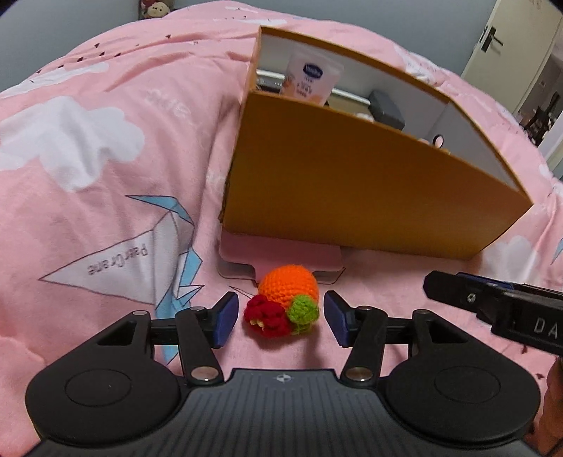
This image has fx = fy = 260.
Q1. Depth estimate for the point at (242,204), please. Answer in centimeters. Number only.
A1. 17.8

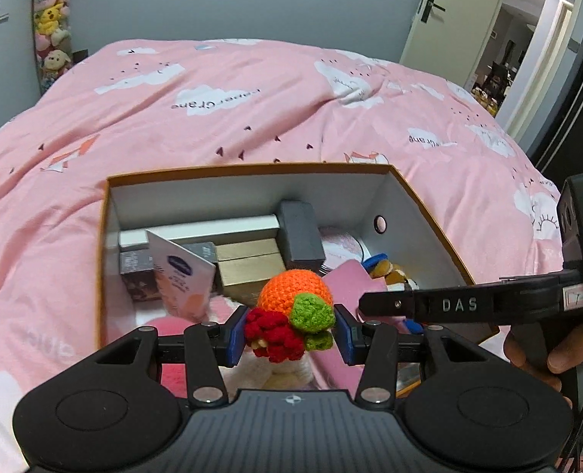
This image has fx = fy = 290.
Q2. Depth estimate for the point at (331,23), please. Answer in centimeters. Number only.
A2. 151.6

